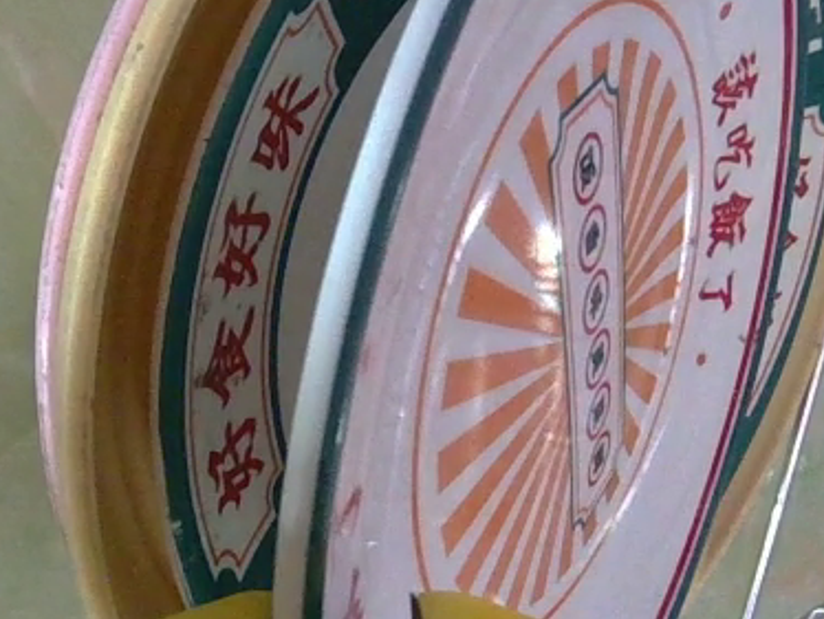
**Question:** Is the green-rimmed plate seen at (243, 289) less than 8cm from where the fingers end? Reply YES or NO.
**Answer:** YES

**Question:** What is the forward (approach-axis) distance from the jaw tips to the sunburst plate seen at (584, 267)? Roughly is fine.
**Answer:** 6cm

**Question:** Should you shift left or right to be lined up with the sunburst plate seen at (584, 267)?
**Answer:** right

